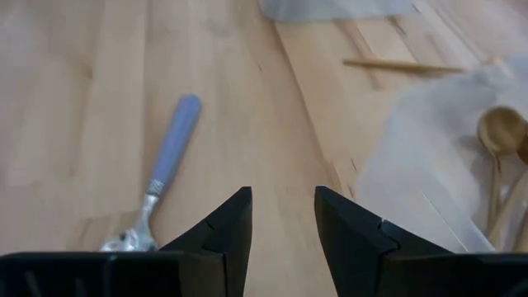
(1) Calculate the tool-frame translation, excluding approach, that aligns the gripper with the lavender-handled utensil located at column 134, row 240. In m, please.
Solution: 0.086 left, then 0.050 down
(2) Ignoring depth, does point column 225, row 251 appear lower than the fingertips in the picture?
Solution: yep
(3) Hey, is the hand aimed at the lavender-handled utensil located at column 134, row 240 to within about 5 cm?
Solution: nope
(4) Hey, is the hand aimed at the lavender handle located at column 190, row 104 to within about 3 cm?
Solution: nope
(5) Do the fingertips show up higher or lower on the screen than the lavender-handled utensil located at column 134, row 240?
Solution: higher
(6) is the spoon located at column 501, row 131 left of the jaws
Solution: nope
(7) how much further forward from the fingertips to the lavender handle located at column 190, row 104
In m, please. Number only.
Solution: 0.127
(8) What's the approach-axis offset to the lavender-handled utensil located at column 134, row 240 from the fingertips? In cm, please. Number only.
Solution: 3.3
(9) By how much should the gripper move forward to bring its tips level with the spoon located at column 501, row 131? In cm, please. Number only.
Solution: 10.6
